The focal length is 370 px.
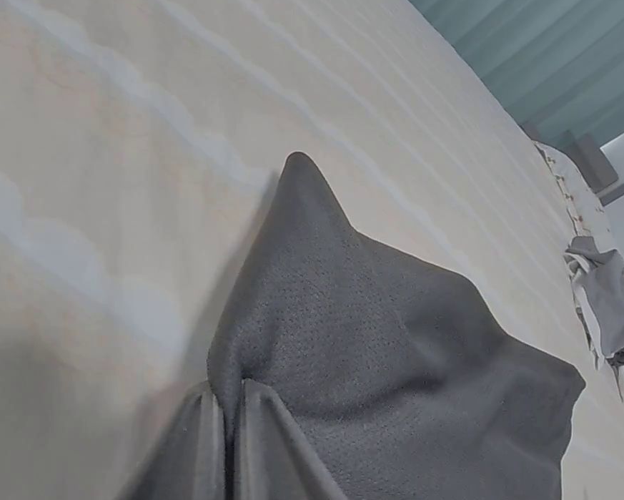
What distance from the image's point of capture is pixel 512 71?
1461mm

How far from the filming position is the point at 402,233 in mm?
231

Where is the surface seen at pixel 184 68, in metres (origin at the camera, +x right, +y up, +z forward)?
(-0.058, 0.085, 0.154)

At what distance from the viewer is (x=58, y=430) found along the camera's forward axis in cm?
7.0

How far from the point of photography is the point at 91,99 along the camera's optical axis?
0.11m

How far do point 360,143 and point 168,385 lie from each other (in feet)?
0.64

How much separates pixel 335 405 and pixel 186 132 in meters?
0.12

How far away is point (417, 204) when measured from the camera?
266mm

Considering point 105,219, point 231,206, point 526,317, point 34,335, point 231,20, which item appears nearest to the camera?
point 34,335

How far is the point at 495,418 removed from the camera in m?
0.22

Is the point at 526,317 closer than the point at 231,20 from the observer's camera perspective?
No

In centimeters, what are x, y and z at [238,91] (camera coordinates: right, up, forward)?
(-3.6, 8.1, 17.5)

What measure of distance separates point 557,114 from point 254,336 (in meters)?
1.99

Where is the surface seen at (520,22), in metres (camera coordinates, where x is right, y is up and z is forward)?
(0.902, 0.881, 1.296)

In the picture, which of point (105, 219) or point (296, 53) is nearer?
point (105, 219)

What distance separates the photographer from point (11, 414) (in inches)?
2.51

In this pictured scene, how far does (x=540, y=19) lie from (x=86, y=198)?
1.80m

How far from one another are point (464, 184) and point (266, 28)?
25.2 cm

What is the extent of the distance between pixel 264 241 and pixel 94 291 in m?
0.06

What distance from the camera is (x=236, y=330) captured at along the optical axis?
0.11 m

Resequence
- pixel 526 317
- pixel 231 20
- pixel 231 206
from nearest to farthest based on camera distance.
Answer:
1. pixel 231 206
2. pixel 231 20
3. pixel 526 317

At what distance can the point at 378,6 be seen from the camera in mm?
565

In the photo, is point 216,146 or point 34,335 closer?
point 34,335
